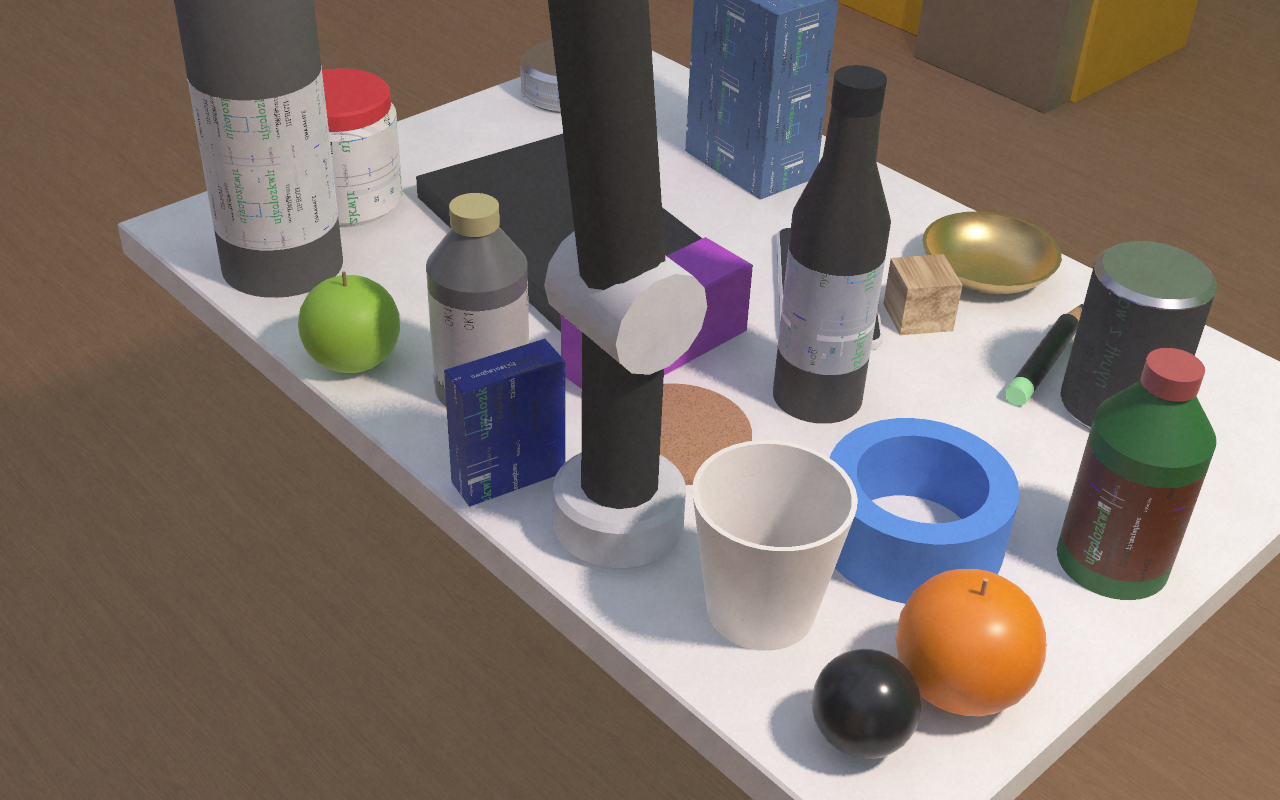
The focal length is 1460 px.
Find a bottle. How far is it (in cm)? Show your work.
Location: (835, 261)
Endpoints: (790, 238), (886, 249)
Size in pixels = sqrt((886 - 790)^2 + (249 - 238)^2) = 97 px
Physical size ≈ 5.8 cm
Distance = focal length * physical size / size in pixels = 1460 * 5.8 / 97 = 87.3 cm
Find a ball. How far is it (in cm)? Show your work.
Location: (866, 703)
Endpoints: (866, 649), (866, 758)
Size in pixels = 758 - 649 = 109 px
Physical size ≈ 5.3 cm
Distance = focal length * physical size / size in pixels = 1460 * 5.3 / 109 = 71.0 cm
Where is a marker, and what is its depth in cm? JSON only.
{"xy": [1043, 358], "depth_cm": 99.1}
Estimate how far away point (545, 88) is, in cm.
126.4
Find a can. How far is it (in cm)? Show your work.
Location: (1133, 319)
Endpoints: (1078, 323), (1194, 354)
Size in pixels = sqrt((1194 - 1078)^2 + (354 - 323)^2) = 120 px
Physical size ≈ 7.2 cm
Distance = focal length * physical size / size in pixels = 1460 * 7.2 / 120 = 87.6 cm
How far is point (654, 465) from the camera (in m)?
0.827
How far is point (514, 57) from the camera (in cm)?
279.9
